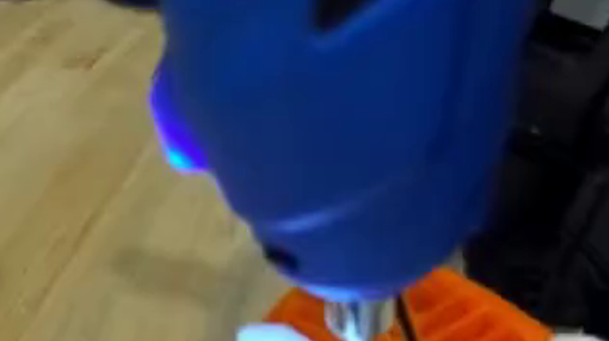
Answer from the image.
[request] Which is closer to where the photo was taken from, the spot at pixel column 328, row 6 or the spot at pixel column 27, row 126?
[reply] the spot at pixel column 328, row 6
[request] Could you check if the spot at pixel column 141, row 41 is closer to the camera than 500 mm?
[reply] no
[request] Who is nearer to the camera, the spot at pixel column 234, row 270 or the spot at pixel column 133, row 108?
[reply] the spot at pixel column 234, row 270
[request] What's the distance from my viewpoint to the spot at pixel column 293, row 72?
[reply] 81 mm
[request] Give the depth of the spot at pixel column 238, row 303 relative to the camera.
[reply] 408 mm
